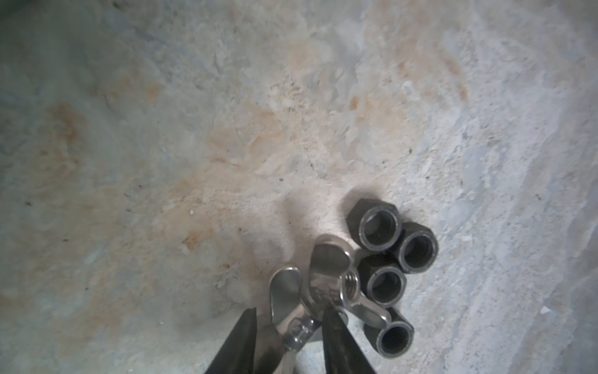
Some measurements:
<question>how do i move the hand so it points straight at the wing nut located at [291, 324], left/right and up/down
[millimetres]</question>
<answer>2 mm to the right, 6 mm down</answer>
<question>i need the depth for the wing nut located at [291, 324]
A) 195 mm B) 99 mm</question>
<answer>B)</answer>
